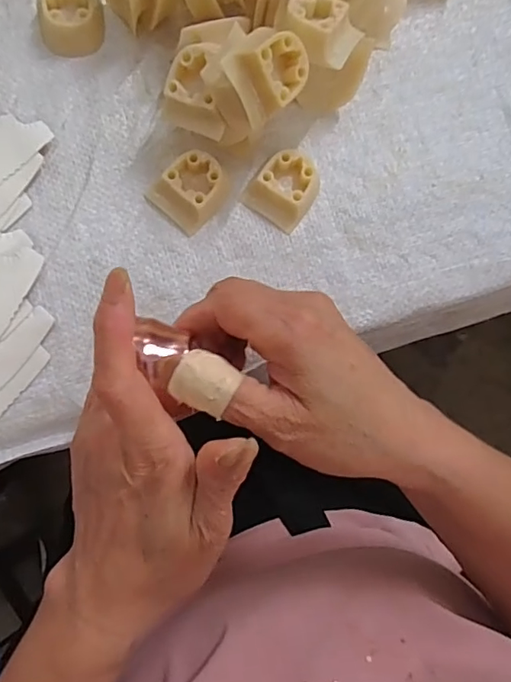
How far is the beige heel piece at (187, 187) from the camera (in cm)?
31.2
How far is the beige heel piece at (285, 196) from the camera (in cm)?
31.8
